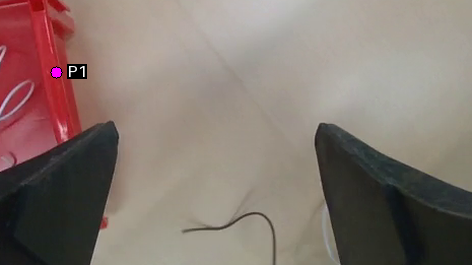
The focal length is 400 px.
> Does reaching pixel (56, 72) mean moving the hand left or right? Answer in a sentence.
With respect to the fingers, pixel (56, 72) is located on the left.
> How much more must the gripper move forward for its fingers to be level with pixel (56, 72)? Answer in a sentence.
For the fingertips to be even with pixel (56, 72), the arm must advance 0.064 meters.
